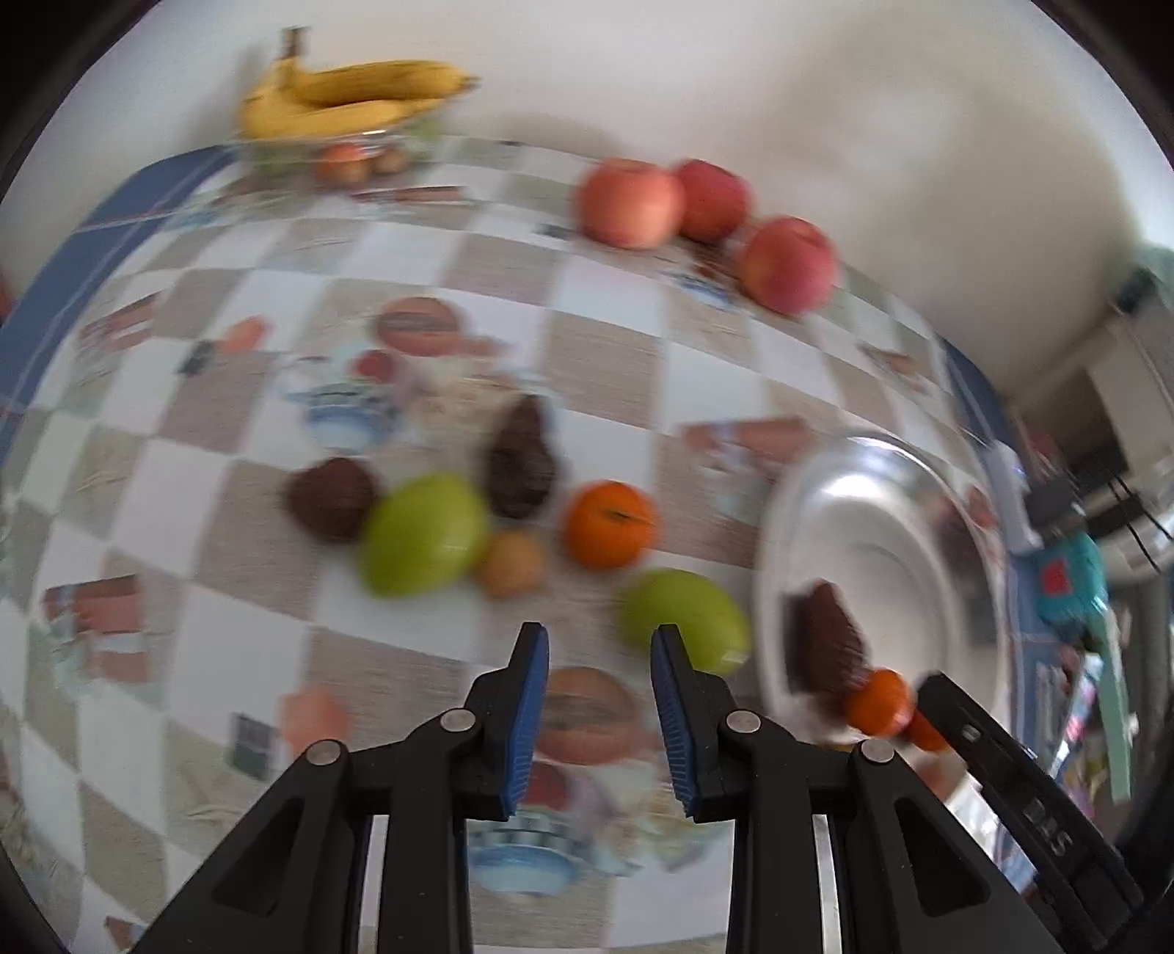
Q: gripper aperture needed for the orange at (609, 525), in mm? Roughly is fine.
A: about 37 mm
Q: From where this photo was taken, how far away is the green fruit at (715, 630), in mm? Roughly is fine.
A: about 162 mm
Q: How far off is the orange at (609, 525) from whoever took this picture, in mm? Roughly is fine.
A: about 173 mm
